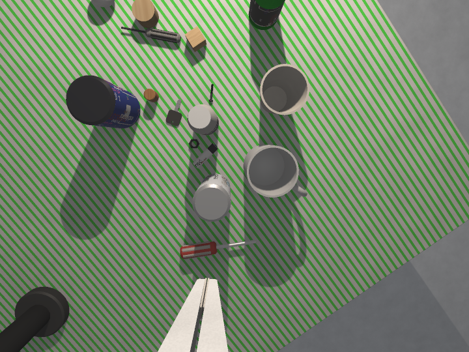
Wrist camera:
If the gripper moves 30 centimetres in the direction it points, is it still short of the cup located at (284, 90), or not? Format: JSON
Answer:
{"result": true}
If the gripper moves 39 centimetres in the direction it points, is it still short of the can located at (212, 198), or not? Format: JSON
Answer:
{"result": false}
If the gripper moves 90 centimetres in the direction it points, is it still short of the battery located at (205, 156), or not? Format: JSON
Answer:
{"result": false}
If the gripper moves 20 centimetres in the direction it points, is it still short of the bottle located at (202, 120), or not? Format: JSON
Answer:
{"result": true}
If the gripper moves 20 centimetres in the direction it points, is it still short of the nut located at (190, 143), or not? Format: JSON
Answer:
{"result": true}
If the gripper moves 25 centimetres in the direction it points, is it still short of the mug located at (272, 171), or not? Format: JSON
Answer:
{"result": true}
